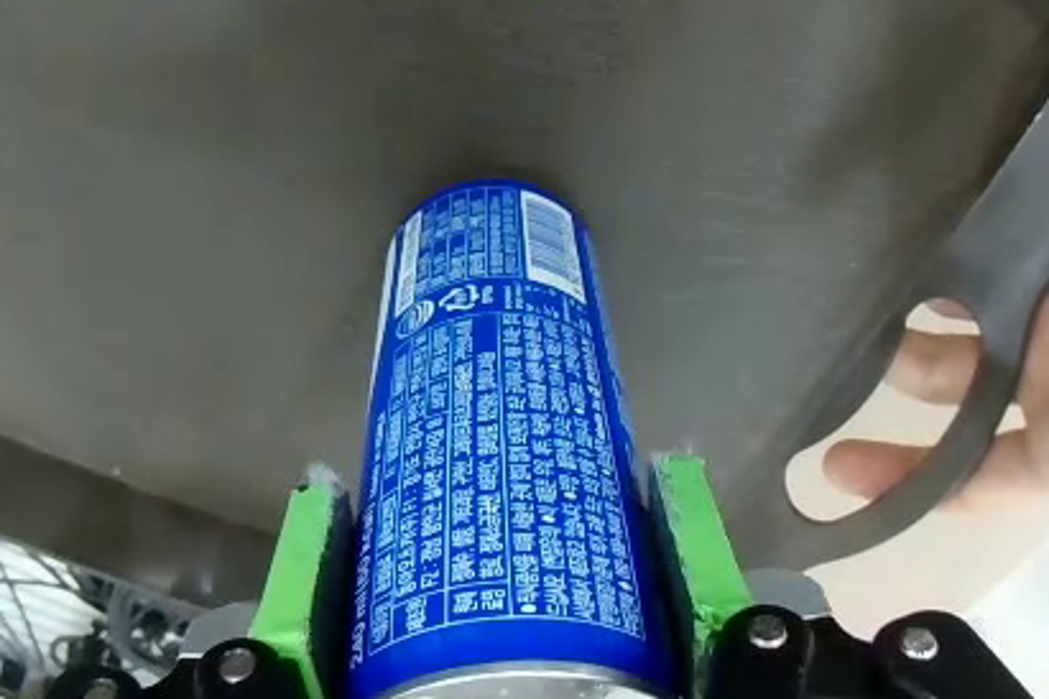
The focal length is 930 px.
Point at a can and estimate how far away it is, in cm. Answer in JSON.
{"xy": [514, 659], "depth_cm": 10.2}
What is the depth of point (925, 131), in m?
0.224
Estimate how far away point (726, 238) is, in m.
0.236
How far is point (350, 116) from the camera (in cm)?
20.5
